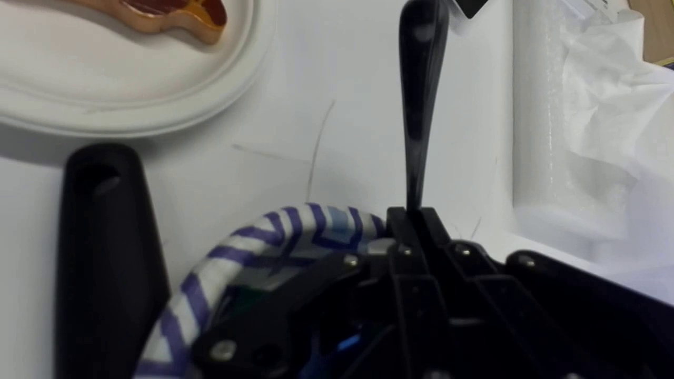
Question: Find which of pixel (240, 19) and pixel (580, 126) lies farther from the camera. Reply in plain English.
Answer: Pixel (580, 126), by depth.

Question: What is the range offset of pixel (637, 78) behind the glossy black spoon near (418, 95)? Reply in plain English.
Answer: Roughly 19.4 cm farther from the camera.

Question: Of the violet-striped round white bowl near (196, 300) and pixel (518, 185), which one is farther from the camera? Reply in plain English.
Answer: Pixel (518, 185) lies farther out.

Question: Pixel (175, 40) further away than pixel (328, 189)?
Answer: nope

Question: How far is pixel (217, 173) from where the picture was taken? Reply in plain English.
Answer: That's 17.3 cm.

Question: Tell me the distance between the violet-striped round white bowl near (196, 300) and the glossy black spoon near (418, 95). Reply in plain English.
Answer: approx 10.7 cm

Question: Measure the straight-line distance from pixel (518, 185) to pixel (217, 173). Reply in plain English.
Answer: Close to 22.3 cm.

